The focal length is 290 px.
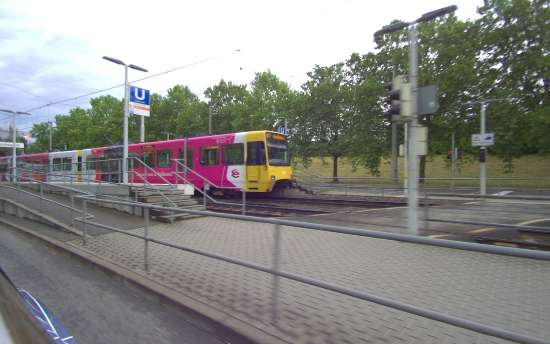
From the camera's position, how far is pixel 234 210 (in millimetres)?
12124

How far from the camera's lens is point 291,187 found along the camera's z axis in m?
14.4

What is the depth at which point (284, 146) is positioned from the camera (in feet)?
51.9

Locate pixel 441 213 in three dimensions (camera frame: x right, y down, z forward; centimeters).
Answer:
(516, 124, 866)

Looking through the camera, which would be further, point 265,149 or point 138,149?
point 138,149

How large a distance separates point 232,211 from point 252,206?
0.85 m

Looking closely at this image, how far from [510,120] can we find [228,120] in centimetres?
3306

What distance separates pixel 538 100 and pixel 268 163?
20.5m

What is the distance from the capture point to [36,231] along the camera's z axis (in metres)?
7.13

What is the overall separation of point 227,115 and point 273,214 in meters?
33.4

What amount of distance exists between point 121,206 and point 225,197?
281 inches

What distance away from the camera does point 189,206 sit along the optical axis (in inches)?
356

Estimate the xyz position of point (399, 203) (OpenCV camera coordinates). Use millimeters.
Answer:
(5586, 1362, 12367)

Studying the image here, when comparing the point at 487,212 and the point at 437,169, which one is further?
the point at 437,169

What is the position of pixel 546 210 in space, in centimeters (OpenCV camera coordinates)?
(873, 121, 903)

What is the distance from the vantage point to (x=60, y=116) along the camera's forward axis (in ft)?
214

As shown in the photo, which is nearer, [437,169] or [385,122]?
[385,122]

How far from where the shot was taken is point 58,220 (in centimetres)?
768

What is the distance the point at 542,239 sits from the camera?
607 centimetres

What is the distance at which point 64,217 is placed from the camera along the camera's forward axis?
8137 millimetres

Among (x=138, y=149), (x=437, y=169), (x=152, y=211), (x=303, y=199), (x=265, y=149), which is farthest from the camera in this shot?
(x=437, y=169)

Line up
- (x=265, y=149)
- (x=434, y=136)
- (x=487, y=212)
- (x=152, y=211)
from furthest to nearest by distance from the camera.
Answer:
(x=434, y=136) → (x=265, y=149) → (x=487, y=212) → (x=152, y=211)

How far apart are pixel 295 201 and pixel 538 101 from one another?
19.5 m
